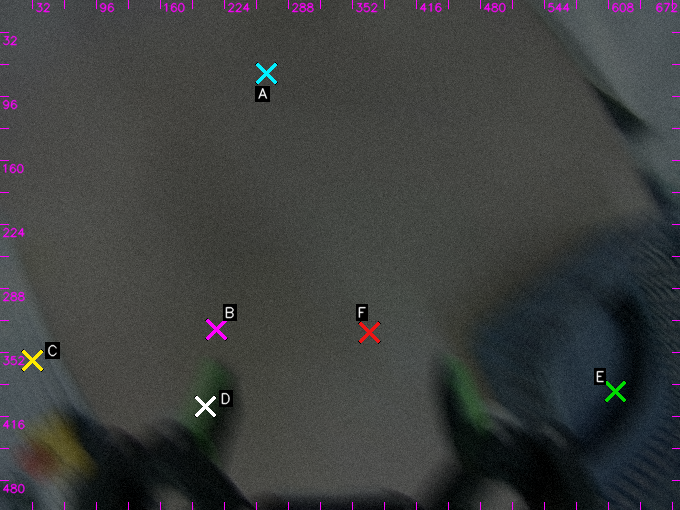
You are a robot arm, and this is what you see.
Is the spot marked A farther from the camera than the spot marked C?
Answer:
no
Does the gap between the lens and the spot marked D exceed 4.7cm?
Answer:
yes
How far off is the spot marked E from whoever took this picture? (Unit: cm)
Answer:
I'd estimate 31.4cm.
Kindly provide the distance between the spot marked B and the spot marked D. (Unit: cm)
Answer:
approx 18.9cm
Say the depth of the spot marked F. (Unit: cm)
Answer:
I'd estimate 29.4cm.
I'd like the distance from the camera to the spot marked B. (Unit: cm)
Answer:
Looks like 28.3cm.
